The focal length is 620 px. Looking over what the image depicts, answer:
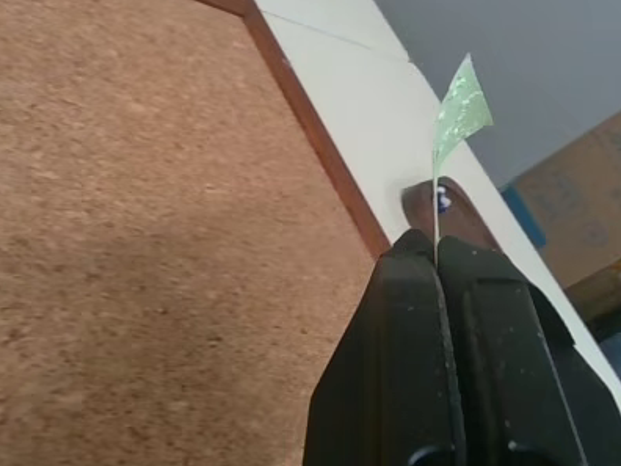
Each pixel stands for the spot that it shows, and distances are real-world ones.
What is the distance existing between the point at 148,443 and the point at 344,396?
0.08m

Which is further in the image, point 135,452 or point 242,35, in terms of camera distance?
point 242,35

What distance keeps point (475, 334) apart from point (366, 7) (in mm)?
515

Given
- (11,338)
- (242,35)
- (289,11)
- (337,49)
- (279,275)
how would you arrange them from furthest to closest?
(337,49), (289,11), (242,35), (279,275), (11,338)

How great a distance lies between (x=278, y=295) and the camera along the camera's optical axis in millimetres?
197

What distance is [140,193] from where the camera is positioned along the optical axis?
6.88 inches

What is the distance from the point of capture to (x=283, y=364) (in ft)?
0.59

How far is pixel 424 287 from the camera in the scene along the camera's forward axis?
0.07 metres

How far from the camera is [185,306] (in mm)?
164

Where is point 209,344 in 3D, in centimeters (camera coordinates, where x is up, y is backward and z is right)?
(-2.9, -16.4, -2.6)

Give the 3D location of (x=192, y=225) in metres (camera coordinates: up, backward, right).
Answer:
(0.002, -0.184, -0.034)

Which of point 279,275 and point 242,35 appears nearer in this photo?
point 279,275

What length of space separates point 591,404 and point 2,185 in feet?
0.42

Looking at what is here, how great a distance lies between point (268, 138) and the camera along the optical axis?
247 millimetres

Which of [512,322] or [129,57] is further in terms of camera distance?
[129,57]

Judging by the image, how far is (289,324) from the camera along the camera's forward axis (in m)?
0.19

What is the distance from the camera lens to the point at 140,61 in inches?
8.19

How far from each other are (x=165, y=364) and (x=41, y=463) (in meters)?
0.04

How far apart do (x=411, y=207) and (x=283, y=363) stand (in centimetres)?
18.1

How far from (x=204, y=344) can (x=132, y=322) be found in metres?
0.02

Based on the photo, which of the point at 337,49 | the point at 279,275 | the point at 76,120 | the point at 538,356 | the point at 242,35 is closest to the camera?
the point at 538,356

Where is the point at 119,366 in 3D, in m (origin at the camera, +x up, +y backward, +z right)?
(-0.029, -0.140, -0.041)

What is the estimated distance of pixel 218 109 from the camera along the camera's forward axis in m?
0.23
